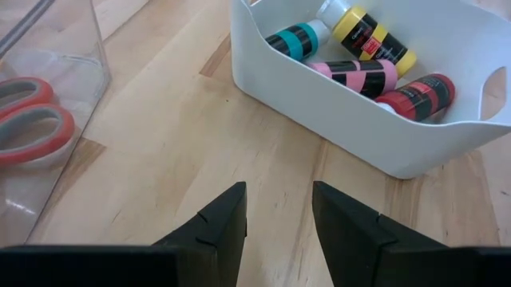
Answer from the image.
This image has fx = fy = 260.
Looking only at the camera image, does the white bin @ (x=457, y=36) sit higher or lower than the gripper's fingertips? higher
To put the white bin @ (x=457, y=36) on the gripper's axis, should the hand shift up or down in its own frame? up
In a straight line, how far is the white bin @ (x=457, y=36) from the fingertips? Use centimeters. 22.2
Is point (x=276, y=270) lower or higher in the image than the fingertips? lower
